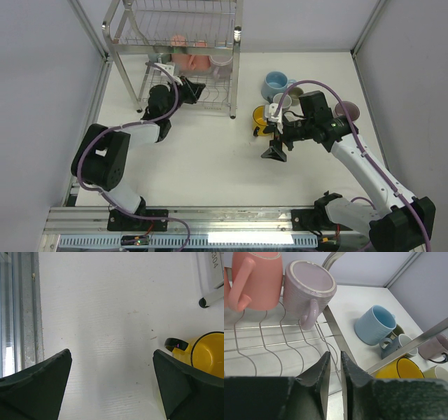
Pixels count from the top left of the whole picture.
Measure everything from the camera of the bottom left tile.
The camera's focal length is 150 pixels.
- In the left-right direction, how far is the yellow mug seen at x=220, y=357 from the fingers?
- That's 7.9 inches right.
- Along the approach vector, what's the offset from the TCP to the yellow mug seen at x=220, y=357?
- 2.6 inches from the fingertips.
